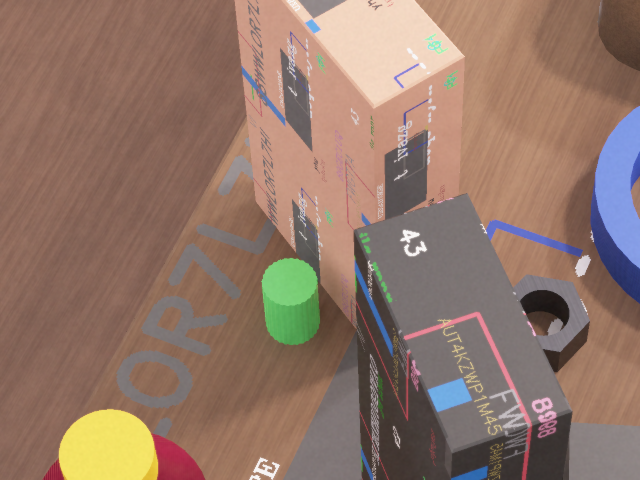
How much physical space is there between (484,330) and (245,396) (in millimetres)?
212

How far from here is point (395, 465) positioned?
72.3 cm

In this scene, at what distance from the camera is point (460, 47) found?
3.010 ft

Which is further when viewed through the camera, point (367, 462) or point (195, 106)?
point (195, 106)

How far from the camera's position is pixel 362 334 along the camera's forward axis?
704 mm

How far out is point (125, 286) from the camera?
1695mm

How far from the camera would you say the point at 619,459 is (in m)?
0.770

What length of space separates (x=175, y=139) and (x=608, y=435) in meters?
1.031

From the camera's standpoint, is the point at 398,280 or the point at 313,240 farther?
the point at 313,240

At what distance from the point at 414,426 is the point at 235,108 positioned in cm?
113.8

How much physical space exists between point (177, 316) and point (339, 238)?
0.287 ft

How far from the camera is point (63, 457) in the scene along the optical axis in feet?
2.172

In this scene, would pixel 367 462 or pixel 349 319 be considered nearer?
pixel 367 462

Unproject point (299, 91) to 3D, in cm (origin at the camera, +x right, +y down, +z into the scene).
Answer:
(-0.7, -5.3, 75.2)

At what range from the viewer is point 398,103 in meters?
0.701

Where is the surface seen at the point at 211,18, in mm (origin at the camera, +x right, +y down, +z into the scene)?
(-94, -192, 1835)

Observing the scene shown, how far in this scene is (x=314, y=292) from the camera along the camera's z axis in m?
0.820

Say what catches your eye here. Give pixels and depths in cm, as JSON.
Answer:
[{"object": "box", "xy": [449, 356], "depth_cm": 63.2}]
